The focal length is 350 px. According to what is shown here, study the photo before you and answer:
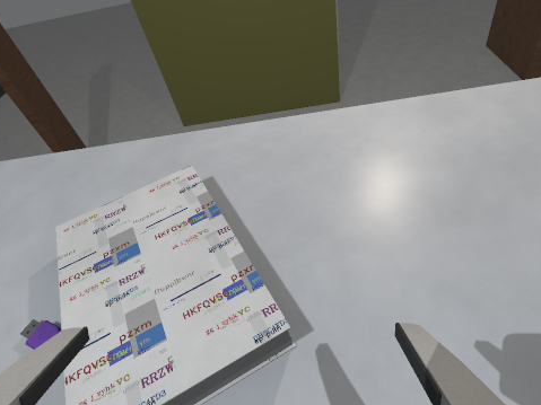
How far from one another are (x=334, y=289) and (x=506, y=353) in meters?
0.100

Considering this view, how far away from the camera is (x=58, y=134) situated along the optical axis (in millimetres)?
1422

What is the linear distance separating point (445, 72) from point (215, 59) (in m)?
1.177

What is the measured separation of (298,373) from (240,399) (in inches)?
1.43

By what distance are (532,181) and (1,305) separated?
42.9cm

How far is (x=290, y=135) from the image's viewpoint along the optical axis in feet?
1.205

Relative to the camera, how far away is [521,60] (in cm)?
161.6

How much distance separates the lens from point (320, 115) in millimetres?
384

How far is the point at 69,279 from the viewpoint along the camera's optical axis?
248 mm

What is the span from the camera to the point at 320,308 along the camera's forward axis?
22.6 cm

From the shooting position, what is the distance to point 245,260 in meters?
0.231

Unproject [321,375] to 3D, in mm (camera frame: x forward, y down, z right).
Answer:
(197, 99, 29)

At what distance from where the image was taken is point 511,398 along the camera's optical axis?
0.173m

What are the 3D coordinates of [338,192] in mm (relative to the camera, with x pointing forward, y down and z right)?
(297, -9, 58)
